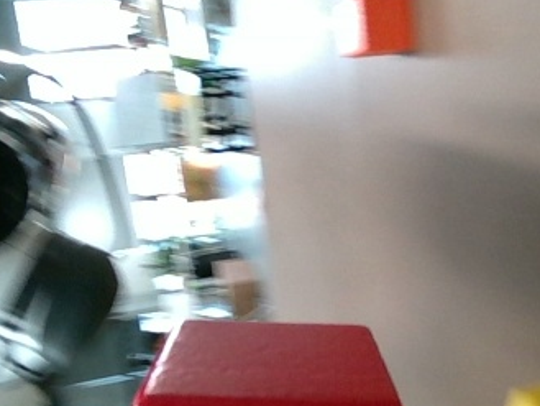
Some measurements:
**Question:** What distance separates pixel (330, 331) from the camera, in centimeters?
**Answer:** The distance from the camera to pixel (330, 331) is 15.2 cm.

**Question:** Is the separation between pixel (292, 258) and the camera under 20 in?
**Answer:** no

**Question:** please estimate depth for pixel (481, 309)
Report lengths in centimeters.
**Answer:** The distance between the lens and pixel (481, 309) is 47.1 cm.

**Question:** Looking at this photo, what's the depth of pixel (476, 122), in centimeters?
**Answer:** In camera coordinates, pixel (476, 122) has a depth of 44.5 cm.

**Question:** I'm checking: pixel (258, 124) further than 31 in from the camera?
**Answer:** yes

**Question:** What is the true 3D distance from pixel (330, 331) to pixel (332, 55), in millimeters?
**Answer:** The distance of pixel (330, 331) from pixel (332, 55) is about 649 mm.

